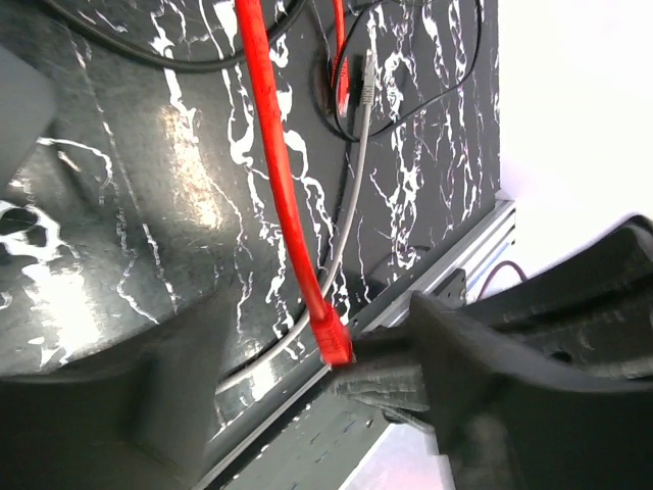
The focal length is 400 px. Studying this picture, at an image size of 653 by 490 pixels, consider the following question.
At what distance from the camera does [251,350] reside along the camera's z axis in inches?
11.39

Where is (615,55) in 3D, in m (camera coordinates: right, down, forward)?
(0.356, -0.239, 0.487)

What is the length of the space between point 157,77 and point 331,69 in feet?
0.457

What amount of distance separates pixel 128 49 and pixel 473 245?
19.22 inches

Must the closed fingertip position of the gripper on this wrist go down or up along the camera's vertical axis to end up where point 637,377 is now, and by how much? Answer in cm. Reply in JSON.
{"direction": "down", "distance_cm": 1.8}

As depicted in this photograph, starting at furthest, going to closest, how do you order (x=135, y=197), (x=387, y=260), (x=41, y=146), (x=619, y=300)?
1. (x=387, y=260)
2. (x=135, y=197)
3. (x=41, y=146)
4. (x=619, y=300)

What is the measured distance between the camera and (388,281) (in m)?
0.410

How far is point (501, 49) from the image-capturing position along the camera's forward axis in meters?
0.533

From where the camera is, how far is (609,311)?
129 mm

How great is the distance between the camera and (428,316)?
12.1 centimetres

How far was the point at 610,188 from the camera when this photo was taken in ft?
1.845

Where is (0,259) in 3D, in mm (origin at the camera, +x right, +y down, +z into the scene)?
(-144, 5, 174)

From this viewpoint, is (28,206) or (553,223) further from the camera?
(553,223)

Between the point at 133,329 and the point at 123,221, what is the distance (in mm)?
61

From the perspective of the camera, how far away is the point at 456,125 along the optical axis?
0.470 meters

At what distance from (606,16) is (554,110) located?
118mm

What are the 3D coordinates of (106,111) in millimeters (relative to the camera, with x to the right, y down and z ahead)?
(-110, -68, 195)

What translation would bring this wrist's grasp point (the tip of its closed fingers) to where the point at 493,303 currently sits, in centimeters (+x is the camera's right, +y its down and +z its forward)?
(6.6, 0.2, 0.3)

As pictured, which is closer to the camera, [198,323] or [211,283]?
[198,323]

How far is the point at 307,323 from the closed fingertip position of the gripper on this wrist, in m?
0.185

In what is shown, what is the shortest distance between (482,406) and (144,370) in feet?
0.217

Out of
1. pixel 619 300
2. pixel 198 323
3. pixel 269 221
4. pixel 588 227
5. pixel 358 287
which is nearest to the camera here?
pixel 198 323

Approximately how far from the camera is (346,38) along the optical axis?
0.306 m

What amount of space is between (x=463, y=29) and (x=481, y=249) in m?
0.293

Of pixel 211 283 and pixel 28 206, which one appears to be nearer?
pixel 28 206

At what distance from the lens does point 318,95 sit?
0.981 feet

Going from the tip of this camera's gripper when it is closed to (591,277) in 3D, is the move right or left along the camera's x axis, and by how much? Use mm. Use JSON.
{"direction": "right", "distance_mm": 93}
